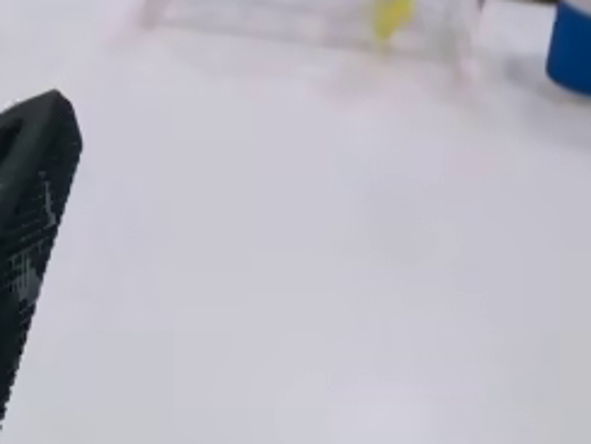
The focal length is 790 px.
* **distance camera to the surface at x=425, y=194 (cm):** 44
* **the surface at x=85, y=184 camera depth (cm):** 41
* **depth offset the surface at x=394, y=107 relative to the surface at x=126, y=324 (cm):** 17
